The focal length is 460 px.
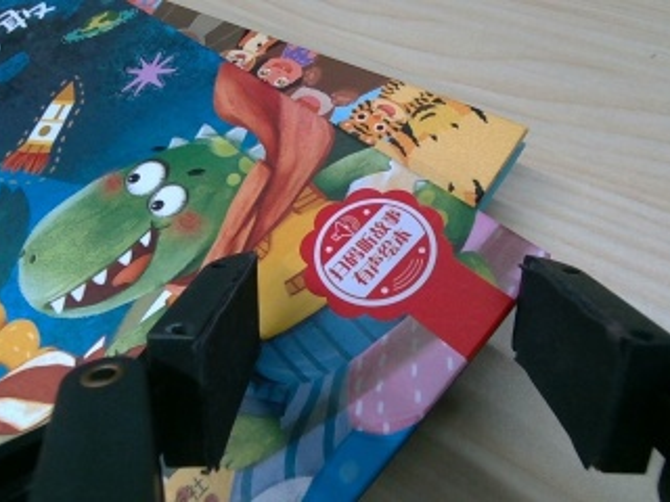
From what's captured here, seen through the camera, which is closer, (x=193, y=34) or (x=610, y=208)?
(x=610, y=208)

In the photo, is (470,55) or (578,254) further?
(470,55)

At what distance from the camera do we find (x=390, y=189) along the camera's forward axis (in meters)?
0.11

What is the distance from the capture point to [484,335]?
0.290 ft

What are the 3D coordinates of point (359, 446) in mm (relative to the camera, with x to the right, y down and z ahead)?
(4, 35, 81)

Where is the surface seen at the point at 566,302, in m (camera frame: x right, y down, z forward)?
(0.039, 0.009, 0.075)

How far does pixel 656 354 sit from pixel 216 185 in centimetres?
10.3

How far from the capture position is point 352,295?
0.10 metres

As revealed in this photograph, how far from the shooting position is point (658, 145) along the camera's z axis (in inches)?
6.18

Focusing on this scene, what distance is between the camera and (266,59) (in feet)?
0.56

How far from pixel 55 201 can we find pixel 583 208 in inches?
6.49

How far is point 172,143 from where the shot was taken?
139 mm

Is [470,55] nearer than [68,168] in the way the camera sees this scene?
No

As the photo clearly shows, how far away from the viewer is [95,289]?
107mm

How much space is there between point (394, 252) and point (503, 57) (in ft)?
0.45

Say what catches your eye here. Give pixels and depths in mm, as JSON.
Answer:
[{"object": "red sticker", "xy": [371, 252], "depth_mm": 102}]

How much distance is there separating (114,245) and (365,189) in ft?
0.21

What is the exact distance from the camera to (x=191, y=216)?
11.7cm
